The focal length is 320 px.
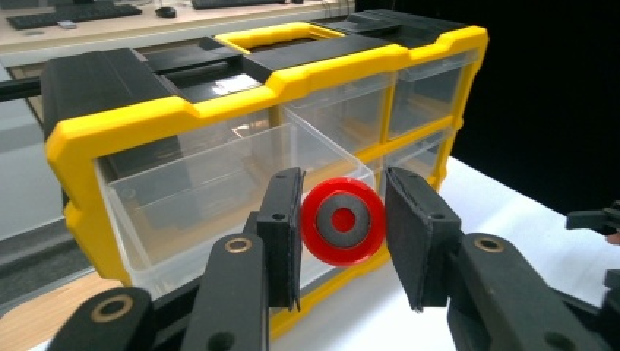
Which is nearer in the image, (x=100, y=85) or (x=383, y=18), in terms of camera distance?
(x=100, y=85)

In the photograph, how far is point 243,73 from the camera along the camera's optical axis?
246 millimetres

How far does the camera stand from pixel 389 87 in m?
0.296

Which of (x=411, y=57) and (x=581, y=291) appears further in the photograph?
(x=581, y=291)

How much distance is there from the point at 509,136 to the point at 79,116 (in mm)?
1294

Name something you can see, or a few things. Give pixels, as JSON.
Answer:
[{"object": "clear drawer", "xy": [198, 182]}]

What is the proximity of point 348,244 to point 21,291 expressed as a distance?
5.207ft

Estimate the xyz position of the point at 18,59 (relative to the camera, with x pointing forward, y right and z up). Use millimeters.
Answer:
(996, -921, 368)

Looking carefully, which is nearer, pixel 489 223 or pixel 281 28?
pixel 281 28

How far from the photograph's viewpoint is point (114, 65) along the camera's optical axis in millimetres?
237

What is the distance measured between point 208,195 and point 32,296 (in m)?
1.382

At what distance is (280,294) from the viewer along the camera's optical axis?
0.078 meters

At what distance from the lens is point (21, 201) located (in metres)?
1.223

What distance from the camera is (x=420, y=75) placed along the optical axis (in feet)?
0.957

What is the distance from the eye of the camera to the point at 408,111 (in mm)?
334

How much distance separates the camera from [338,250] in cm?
9.7

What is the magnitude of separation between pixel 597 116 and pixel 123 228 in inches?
46.67

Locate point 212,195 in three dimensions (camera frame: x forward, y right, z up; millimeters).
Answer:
(201, -62, -12)
